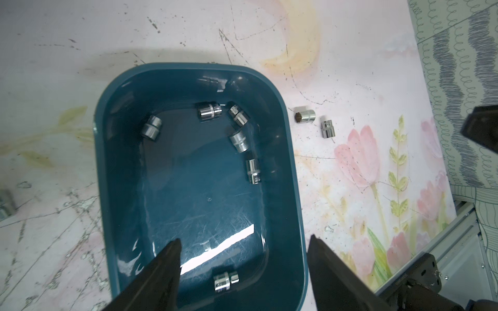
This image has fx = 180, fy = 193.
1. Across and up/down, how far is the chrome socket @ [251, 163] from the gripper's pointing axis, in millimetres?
8 mm to the right, then 25 mm down
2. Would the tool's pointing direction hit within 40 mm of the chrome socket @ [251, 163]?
yes
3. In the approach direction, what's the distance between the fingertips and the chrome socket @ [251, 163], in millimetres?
about 130 mm
